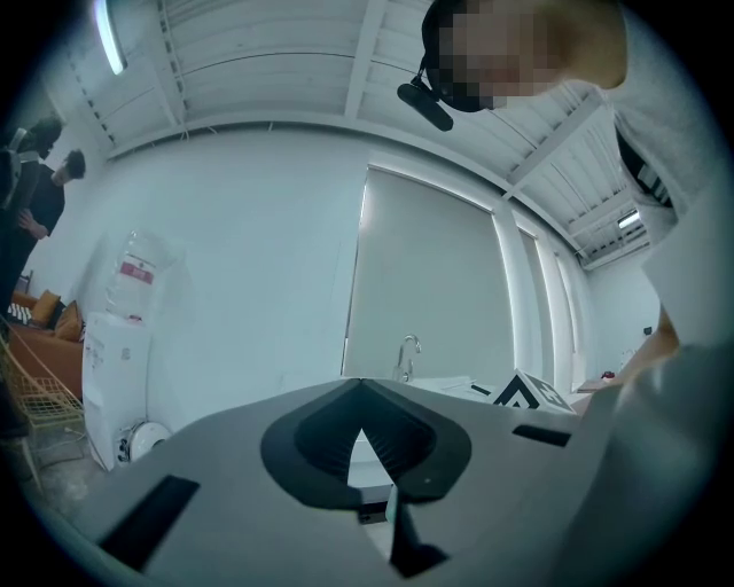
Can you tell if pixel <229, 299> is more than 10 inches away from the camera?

yes

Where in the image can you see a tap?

<401, 355>

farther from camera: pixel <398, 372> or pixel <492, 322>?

Pixel <492, 322> sits farther back.

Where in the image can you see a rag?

No rag in view, so I can't say.

